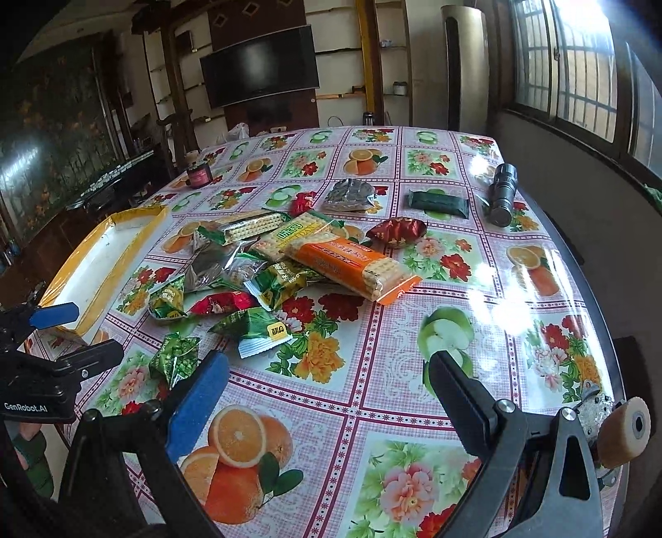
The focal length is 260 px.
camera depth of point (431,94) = 161.9 cm
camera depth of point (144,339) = 21.4 cm
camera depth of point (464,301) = 21.3 cm
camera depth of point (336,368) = 18.4 cm
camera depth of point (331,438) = 14.3 cm
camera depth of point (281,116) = 219.8 cm
